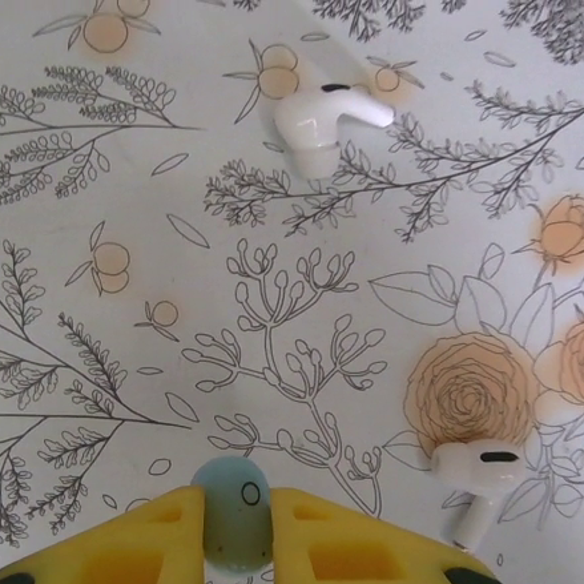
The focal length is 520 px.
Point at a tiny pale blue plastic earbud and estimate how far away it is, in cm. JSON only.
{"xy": [233, 508], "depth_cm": 9.3}
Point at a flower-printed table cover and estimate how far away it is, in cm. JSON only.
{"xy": [1, 399], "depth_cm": 13.8}
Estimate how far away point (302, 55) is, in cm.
14.1
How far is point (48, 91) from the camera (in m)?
0.14
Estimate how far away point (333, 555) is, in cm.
7.1
